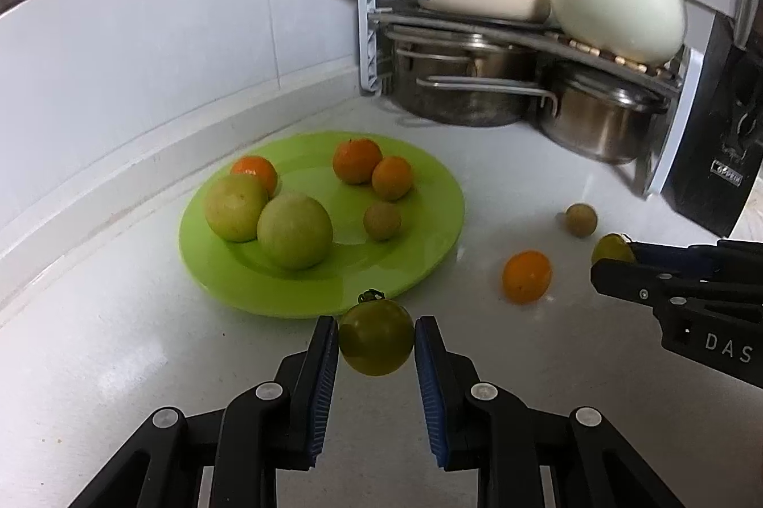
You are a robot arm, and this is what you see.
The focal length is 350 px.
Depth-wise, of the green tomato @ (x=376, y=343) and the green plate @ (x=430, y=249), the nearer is the green tomato.
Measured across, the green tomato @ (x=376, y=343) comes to 0.028 metres.
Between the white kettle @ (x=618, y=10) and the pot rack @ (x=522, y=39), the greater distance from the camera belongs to the pot rack.
